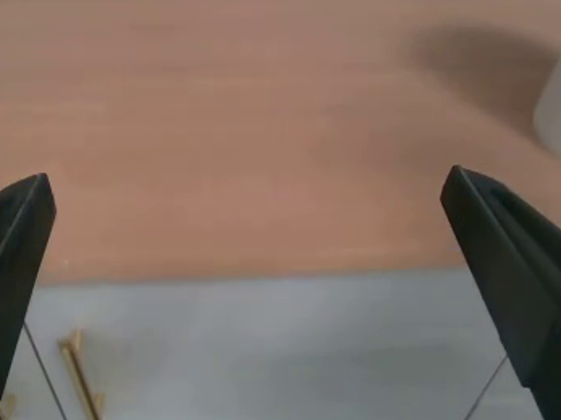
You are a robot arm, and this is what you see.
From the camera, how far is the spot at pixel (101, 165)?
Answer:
363 millimetres.
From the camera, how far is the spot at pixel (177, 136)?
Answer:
394 millimetres.
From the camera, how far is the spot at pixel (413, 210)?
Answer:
350 millimetres.
